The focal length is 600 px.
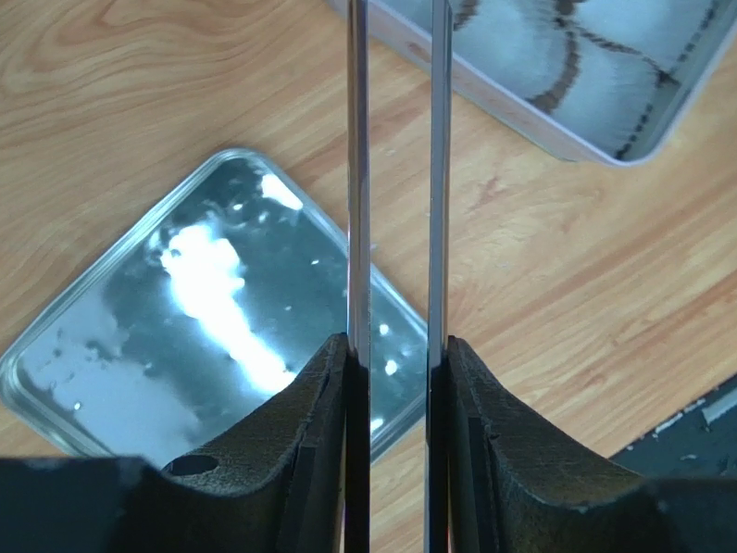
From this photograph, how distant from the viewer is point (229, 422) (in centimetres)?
34.6

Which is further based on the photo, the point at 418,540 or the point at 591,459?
the point at 418,540

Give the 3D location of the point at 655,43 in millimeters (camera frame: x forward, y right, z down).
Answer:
(300, 148, -120)

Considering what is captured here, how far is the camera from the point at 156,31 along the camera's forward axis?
0.959 ft

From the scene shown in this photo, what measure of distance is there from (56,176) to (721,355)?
1.355 ft

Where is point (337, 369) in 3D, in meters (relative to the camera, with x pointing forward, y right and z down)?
(0.118, -0.006, 0.018)

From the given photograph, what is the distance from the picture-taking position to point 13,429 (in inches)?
12.99

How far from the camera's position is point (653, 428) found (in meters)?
0.396

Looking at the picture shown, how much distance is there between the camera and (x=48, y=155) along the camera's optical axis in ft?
0.981

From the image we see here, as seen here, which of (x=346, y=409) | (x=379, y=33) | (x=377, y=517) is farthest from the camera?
(x=377, y=517)

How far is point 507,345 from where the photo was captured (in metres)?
0.363

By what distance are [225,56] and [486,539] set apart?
28.1 centimetres

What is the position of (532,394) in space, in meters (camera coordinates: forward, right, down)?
(0.374, 0.104, 0.074)

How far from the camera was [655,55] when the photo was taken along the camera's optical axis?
30.2cm

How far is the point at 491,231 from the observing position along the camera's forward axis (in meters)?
0.343

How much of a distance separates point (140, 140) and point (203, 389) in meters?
0.136

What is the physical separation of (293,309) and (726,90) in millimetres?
285

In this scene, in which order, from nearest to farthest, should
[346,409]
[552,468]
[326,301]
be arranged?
[552,468] → [346,409] → [326,301]

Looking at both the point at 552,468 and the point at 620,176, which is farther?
the point at 620,176

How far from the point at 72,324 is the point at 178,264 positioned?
6.3cm

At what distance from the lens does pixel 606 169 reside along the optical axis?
0.344 metres

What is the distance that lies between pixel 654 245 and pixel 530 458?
1.075 feet
